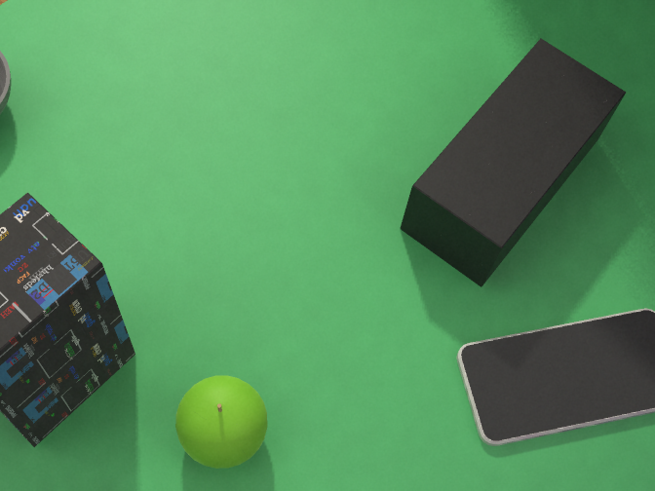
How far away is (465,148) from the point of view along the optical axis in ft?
2.265

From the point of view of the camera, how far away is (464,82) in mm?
798

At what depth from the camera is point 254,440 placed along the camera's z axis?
62.3 centimetres

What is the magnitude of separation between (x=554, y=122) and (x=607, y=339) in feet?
0.523

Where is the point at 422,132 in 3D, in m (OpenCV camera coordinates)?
(0.075, -0.089, 0.775)

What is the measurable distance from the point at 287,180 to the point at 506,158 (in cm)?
16.8

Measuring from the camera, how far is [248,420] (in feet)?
2.028

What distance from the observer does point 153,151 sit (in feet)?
2.475

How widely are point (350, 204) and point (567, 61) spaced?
0.628ft

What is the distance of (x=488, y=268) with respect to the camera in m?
0.692

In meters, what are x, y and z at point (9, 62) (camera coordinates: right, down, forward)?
(-0.256, -0.147, 0.781)

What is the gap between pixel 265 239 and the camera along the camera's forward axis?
72.8cm

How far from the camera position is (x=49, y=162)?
74.5cm

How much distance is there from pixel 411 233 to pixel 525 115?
0.118m

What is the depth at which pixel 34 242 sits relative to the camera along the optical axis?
0.543 meters

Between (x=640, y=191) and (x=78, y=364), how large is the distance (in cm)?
44.2

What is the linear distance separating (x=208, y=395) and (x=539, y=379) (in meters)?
0.233

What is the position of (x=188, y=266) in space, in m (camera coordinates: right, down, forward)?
(-0.102, 0.015, 0.715)
